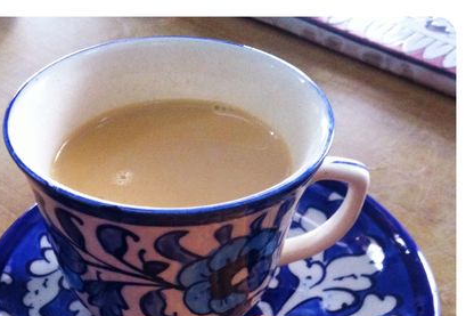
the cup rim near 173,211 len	85 mm
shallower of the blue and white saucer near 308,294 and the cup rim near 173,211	The cup rim
